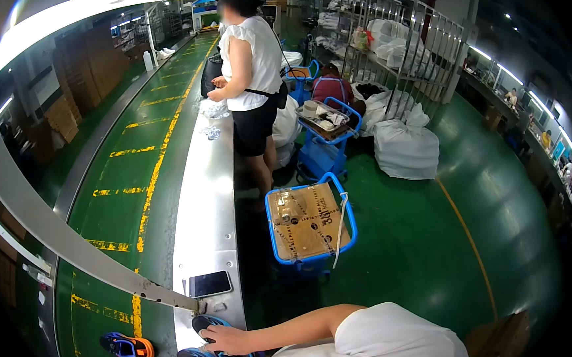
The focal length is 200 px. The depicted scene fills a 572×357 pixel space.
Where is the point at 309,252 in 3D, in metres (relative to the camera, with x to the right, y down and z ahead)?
(0.097, 0.305, 0.798)

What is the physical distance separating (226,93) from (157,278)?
0.884m

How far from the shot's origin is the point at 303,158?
5.743 ft

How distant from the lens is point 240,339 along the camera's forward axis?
0.332 m

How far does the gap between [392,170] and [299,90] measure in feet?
4.032

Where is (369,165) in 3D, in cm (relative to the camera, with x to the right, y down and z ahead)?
(84.2, -12.9, 194.5)

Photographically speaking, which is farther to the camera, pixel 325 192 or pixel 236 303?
pixel 325 192

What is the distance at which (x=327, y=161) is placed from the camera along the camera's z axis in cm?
157.3

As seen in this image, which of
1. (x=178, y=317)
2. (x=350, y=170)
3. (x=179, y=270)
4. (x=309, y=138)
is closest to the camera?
(x=178, y=317)

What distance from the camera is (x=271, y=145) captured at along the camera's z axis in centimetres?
139.3

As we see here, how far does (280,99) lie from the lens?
107.0 cm

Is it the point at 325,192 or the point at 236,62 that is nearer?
the point at 236,62

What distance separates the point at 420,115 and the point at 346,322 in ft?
6.129

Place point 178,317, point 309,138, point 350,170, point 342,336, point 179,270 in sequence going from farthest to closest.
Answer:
point 350,170, point 309,138, point 179,270, point 178,317, point 342,336

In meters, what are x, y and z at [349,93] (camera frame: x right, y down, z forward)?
(0.629, -0.831, 1.809)

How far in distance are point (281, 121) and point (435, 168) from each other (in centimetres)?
167.3

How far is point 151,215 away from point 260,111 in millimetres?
731

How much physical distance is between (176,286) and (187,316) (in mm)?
110

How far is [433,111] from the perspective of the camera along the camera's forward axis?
1906 mm

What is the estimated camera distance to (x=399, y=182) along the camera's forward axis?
6.287ft

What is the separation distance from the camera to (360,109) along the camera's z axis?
6.037ft

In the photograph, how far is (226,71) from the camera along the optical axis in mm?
872

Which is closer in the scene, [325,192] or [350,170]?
[325,192]
